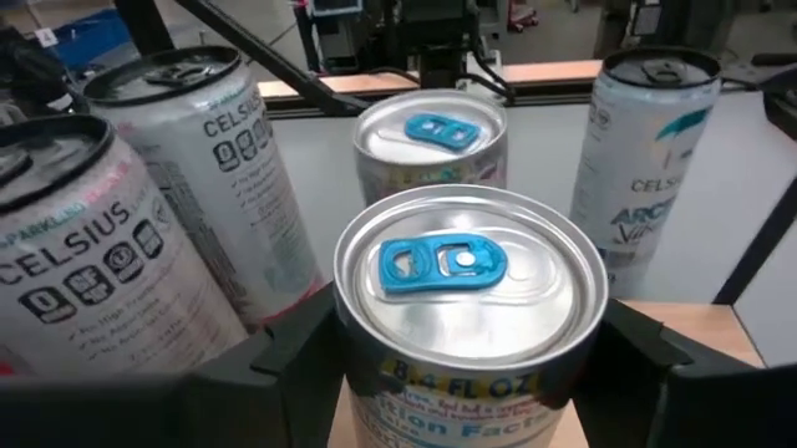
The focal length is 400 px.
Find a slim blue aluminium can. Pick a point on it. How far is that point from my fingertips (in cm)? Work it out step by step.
Where the fingertips would meet: at (438, 295), depth ≈ 10.9 cm
Slim blue aluminium can: at (656, 82), depth ≈ 19.5 cm
Ahead = object depth − fingertip depth = 19.5 − 10.9 = 8.6 cm
Right of the fingertips ≈ 11.5 cm
Down from the fingertips ≈ -8.9 cm
Straight-line distance = √(ahead² + right² + down²) = √(8.6² + 11.5² + (-8.9)²) = 16.9 cm
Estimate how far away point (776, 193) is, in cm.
34.3
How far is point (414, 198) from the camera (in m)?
0.100
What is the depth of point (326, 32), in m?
2.575
